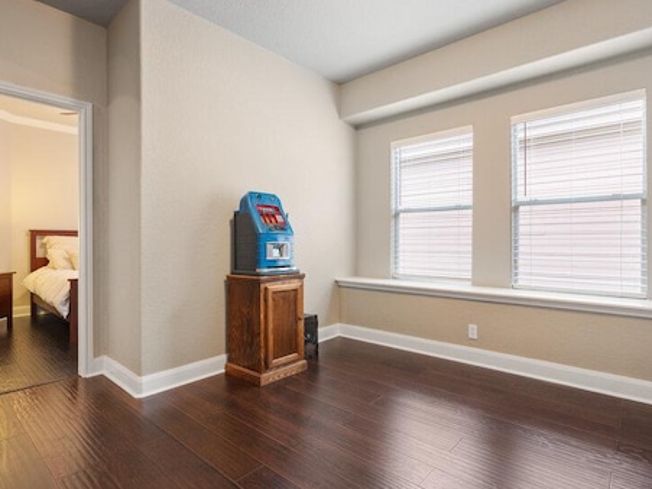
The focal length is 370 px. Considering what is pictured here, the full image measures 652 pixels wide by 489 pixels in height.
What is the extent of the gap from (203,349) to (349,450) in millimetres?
1605

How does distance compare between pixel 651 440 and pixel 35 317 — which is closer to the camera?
pixel 651 440

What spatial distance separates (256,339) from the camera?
9.69ft

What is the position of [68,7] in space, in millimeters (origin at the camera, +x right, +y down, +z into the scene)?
(-1968, -1812, 2932)

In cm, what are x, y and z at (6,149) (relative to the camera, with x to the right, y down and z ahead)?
(-464, -138, 558)

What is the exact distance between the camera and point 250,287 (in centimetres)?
303

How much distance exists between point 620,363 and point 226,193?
10.9 ft

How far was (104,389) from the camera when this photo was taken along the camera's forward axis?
2.82m

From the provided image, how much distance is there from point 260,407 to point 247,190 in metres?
1.85

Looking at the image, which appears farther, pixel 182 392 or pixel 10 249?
pixel 10 249

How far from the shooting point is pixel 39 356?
11.8ft

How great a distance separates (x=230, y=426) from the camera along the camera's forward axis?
7.42 feet

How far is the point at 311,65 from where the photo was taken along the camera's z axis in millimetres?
3913

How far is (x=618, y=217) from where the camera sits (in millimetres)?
2823

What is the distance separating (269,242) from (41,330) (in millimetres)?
3612

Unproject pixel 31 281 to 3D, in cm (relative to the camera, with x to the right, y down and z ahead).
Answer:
(-411, 52, 533)

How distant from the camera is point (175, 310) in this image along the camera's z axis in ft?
9.63

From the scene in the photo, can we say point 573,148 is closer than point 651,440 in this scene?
No

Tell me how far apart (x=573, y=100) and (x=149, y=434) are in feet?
12.8

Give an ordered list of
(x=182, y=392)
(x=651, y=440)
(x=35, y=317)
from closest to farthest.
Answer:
(x=651, y=440), (x=182, y=392), (x=35, y=317)

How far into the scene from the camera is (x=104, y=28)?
3.20 metres

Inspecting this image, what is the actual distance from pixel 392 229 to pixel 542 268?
1612 mm

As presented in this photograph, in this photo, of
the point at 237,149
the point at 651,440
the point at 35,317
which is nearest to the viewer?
the point at 651,440
